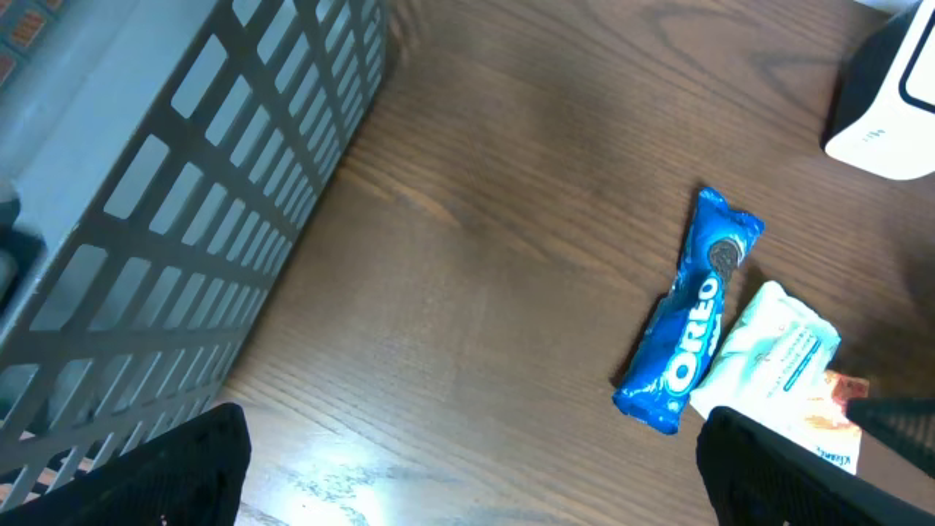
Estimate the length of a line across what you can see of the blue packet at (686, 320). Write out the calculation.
Actual size ≈ 18.1 cm
Opposite edges: (644, 421), (734, 210)
Size in pixels = sqrt((734 - 644)^2 + (421 - 210)^2) = 229 px
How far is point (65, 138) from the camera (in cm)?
33.8
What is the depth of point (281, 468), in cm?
34.1
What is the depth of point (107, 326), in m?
0.171
